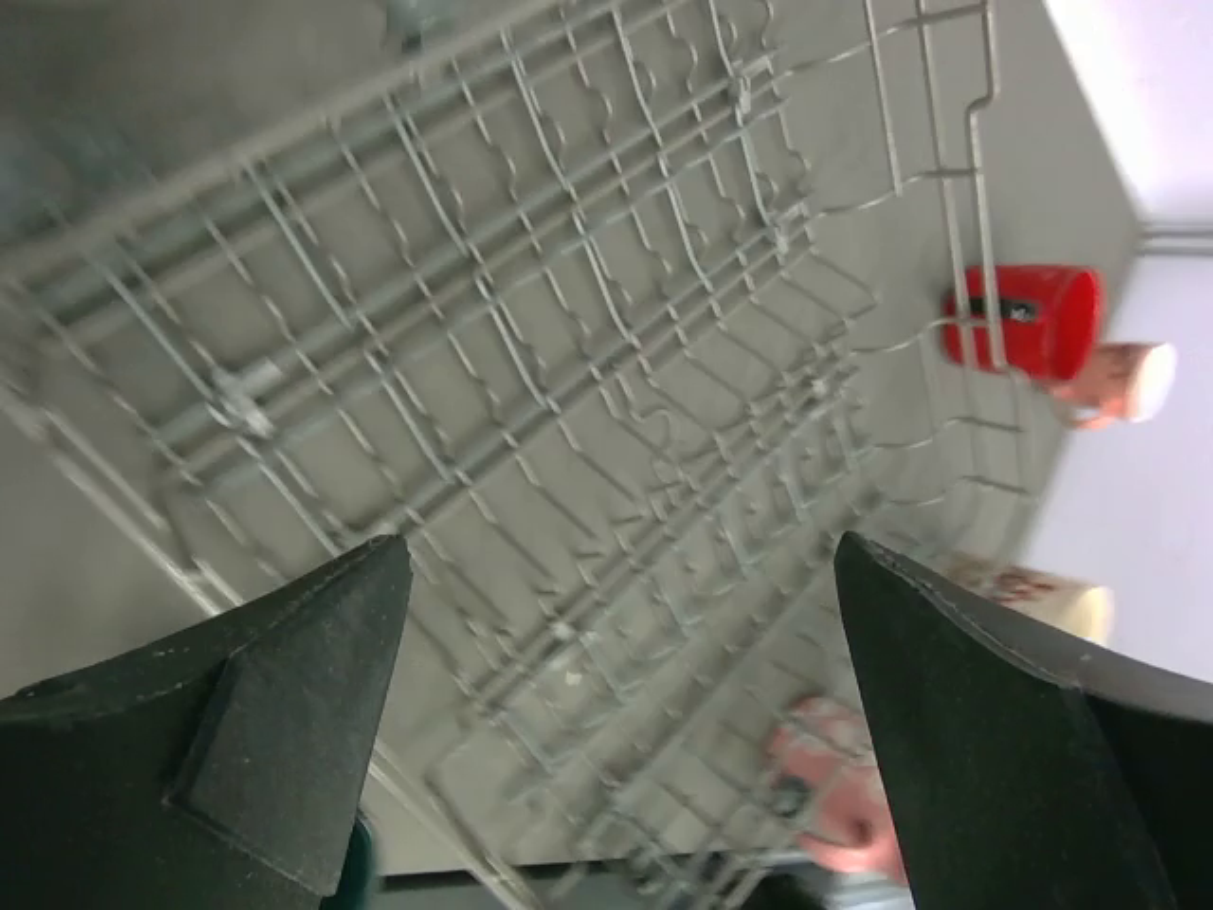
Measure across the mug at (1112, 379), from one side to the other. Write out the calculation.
True size ≈ 5.4 cm
Edge pixels: (1112, 344), (1112, 421)
Size in the image = 421 - 344 = 77 px
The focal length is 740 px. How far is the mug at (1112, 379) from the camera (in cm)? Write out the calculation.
Depth = focal length * true size / size in the image = 740 * 5.4 / 77 = 51.9 cm
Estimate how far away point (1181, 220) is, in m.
0.806
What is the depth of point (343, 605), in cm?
11.6
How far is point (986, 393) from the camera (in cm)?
66.0
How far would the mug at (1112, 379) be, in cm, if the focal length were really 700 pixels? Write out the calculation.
Depth = focal length * true size / size in the image = 700 * 5.4 / 77 = 49.1 cm
